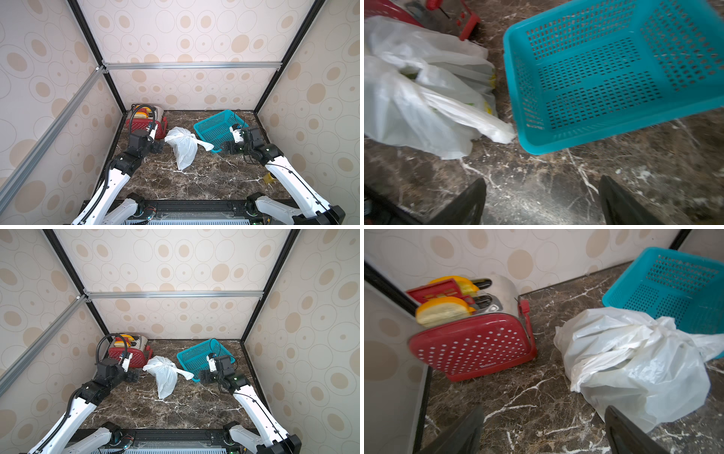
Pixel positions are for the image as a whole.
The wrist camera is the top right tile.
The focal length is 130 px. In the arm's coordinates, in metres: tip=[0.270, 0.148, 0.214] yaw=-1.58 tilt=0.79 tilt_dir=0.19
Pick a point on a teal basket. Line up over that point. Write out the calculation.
Teal basket: at (607, 77)
Spot straight below the gripper: (561, 164)
Error right in the image ≈ 0.121 m
Error up in the image ≈ 0.190 m
Image right, in the arm's axes = (cos(yaw), sin(yaw)) = (cos(-1.58), sin(-1.58)) = (-0.009, -1.000)
Image up, in the arm's axes = (-sin(yaw), cos(yaw)) = (1.000, -0.009)
Move = error right × image right + error up × image up = 0.121 × (-0.009, -1.000) + 0.190 × (1.000, -0.009) = (0.189, -0.123) m
Goal = tip + move = (0.270, 0.148) + (0.189, -0.123) = (0.459, 0.025) m
Length of the move = √(0.189² + (-0.123)²) = 0.225 m
Lined up before moving (within 0.02 m)? 0.225 ≥ 0.02, so no
